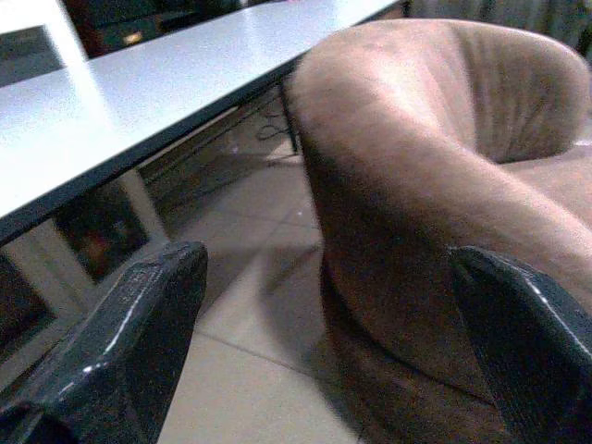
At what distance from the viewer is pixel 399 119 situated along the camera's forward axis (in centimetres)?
40.9

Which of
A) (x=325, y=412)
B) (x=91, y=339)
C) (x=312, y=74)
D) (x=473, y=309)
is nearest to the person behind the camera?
(x=91, y=339)

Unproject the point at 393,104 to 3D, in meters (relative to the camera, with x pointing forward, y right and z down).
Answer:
(0.438, 0.110, -0.136)

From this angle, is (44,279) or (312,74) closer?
(312,74)

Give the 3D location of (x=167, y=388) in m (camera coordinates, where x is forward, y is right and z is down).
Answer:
(0.079, -0.027, 0.035)

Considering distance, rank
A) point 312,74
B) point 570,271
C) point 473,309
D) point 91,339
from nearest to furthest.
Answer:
point 91,339 → point 473,309 → point 570,271 → point 312,74

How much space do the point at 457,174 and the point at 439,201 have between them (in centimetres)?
3.1

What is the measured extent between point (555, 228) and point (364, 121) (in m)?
0.213

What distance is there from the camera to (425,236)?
0.364 metres

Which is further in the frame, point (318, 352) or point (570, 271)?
point (318, 352)

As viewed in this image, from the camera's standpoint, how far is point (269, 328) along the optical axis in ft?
3.316

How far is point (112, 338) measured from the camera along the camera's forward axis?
62mm

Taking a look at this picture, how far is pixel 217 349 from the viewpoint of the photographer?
0.967 metres

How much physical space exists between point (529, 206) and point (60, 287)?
1.185m

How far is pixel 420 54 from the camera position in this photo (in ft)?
2.195

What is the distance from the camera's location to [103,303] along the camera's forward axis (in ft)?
0.229

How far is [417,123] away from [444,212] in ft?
0.373

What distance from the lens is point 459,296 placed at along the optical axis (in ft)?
0.329

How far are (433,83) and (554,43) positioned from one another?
32.6cm

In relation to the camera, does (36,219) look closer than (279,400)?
Yes

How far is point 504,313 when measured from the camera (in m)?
0.079

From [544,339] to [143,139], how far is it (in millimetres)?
406

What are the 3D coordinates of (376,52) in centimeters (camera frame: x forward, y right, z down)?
(57.9, 11.8, -26.0)
